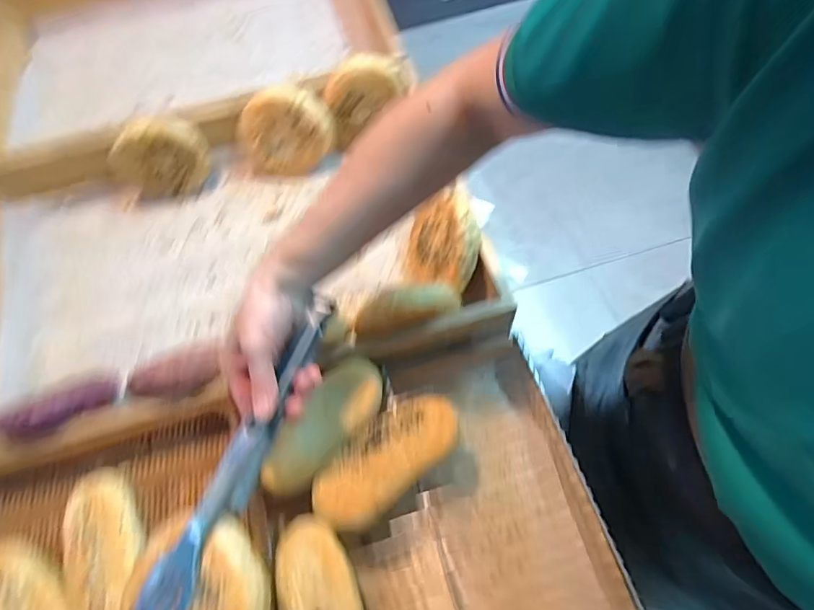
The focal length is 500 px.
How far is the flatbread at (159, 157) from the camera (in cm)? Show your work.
Edges: (106, 158), (210, 158)
Actual span ≈ 13.6 cm
Span in the image = 210 - 106 = 104 px
Distance = focal length · actual span / span in the image = 500 · 13.6 / 104 = 65.4 cm
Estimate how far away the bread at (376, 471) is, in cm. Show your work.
Edges: (322, 519), (449, 400)
Actual span ≈ 16.6 cm
Span in the image = √((449 - 322)² + (519 - 400)²) = 174 px
Distance = focal length · actual span / span in the image = 500 · 16.6 / 174 = 47.7 cm
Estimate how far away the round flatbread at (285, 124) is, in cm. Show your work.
Edges: (236, 130), (335, 130)
Actual span ≈ 13.3 cm
Span in the image = 335 - 236 = 99 px
Distance = focal length · actual span / span in the image = 500 · 13.3 / 99 = 67.2 cm
